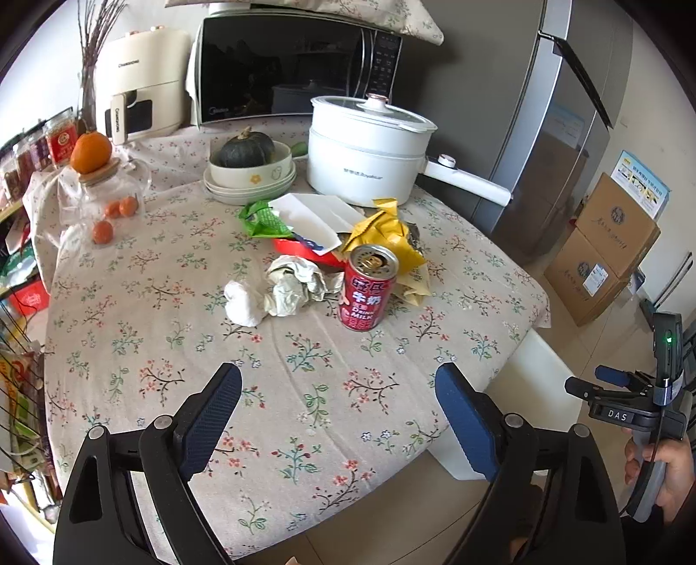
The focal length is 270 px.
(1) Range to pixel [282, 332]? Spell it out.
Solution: Twenty-eight centimetres.
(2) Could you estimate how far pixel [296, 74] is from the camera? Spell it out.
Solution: Forty-two centimetres.
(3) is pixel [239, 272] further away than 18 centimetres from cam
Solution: Yes.
